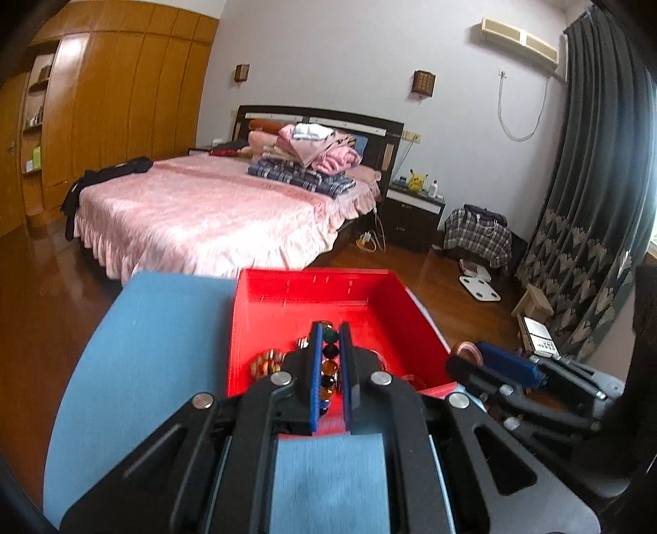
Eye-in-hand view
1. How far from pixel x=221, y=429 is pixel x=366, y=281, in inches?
distance from pixel x=366, y=281 to pixel x=221, y=429 is roughly 14.3 inches
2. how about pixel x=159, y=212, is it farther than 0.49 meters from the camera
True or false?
true
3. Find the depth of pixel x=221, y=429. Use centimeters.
Looking through the camera, pixel x=221, y=429 is about 6.2 centimeters away.
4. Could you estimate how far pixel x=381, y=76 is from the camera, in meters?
Pixel x=381, y=76 lies at roughly 1.839 meters from the camera.
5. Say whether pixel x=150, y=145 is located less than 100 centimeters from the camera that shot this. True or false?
false
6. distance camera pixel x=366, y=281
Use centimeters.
Pixel x=366, y=281 has a depth from the camera of 41.2 centimeters.
